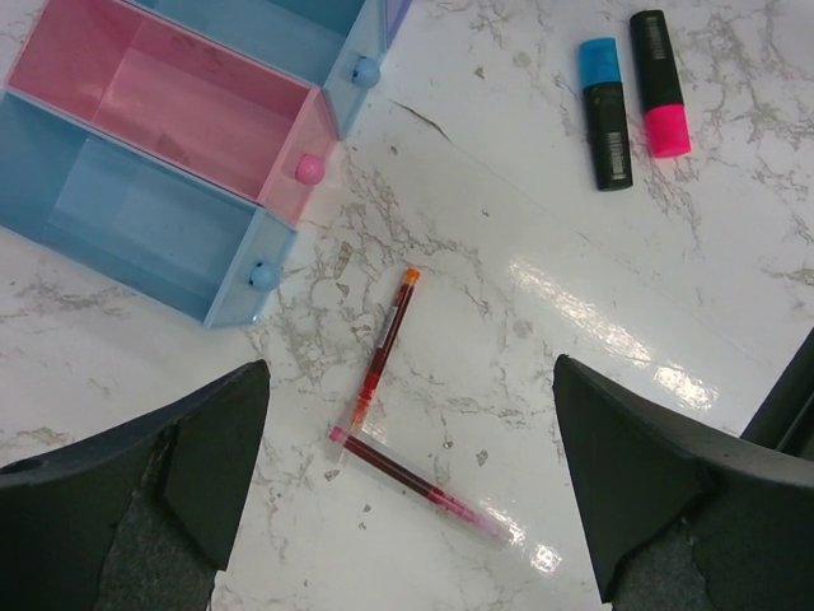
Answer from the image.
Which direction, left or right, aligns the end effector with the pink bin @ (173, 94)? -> left
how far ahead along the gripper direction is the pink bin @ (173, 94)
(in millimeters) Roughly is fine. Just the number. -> 261
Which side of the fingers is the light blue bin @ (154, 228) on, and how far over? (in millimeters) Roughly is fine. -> left by 181
